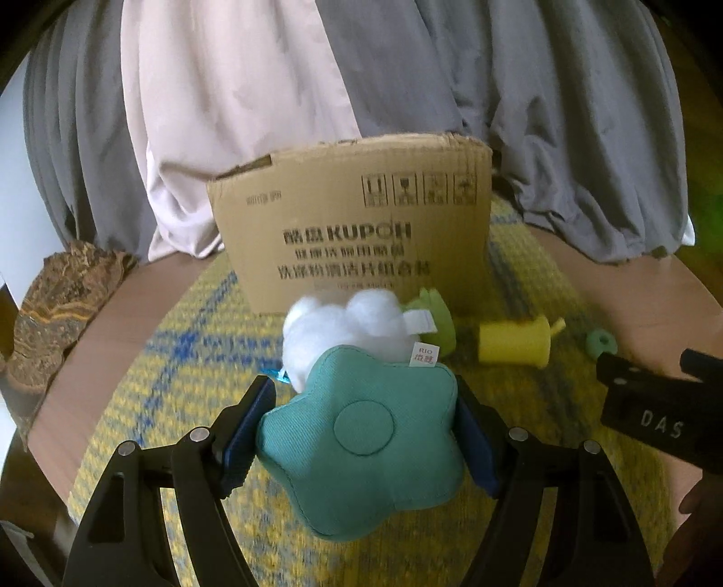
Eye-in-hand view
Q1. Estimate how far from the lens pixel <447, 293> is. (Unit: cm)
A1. 23.6 cm

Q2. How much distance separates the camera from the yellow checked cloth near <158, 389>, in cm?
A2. 22.0 cm

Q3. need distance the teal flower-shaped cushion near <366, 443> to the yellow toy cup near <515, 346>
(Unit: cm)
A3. 14.8 cm

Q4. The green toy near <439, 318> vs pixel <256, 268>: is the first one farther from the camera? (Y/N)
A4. N

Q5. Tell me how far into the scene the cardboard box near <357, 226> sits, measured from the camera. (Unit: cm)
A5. 20.6 cm

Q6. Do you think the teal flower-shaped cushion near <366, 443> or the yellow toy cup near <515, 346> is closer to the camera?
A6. the teal flower-shaped cushion

